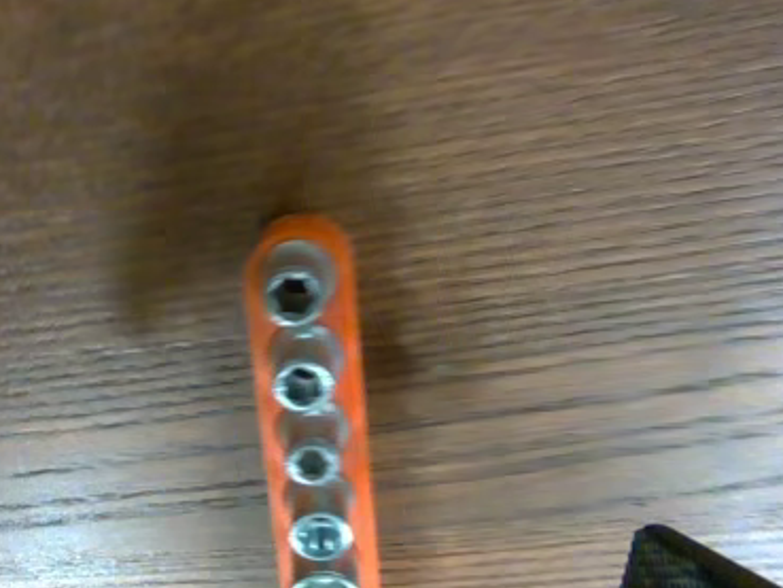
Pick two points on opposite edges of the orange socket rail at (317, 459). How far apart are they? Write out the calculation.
Real span ~ 1.7 cm
Opposite edges: (264, 464), (367, 456)
Span in the image = sqrt((367 - 264)**2 + (464 - 456)**2) = 103 px
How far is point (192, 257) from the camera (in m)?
0.11
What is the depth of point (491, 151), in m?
0.10
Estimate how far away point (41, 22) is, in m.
0.10
